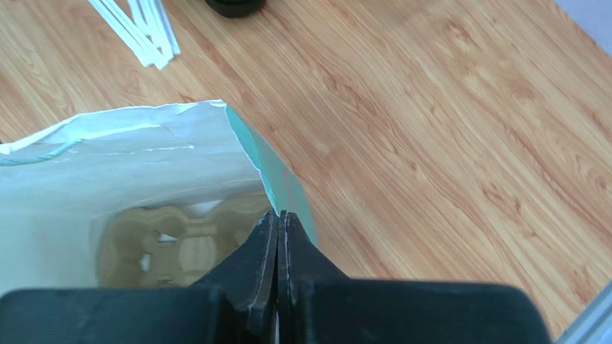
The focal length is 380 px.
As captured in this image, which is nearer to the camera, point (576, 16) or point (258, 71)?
point (258, 71)

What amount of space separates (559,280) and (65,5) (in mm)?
711

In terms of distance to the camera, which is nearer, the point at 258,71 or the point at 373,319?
the point at 373,319

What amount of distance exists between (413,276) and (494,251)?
10.9 cm

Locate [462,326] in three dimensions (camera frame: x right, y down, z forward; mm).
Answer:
(13, 13, 33)

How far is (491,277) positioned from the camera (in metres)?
0.472

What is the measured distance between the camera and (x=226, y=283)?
0.080 m

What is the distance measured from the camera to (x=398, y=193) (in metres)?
0.477

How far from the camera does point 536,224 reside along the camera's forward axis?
496mm

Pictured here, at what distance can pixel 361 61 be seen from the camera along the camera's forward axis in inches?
20.05

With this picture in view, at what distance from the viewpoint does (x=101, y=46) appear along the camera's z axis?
461mm

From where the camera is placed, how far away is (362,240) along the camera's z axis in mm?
458

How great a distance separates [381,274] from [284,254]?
378mm

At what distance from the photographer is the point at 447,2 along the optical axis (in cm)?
54.9

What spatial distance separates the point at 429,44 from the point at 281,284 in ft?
1.703

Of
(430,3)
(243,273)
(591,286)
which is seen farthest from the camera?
(430,3)

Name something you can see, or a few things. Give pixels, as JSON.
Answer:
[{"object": "bag", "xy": [12, 198]}]

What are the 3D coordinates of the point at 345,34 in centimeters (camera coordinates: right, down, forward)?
(5.2, -18.4, 51.5)
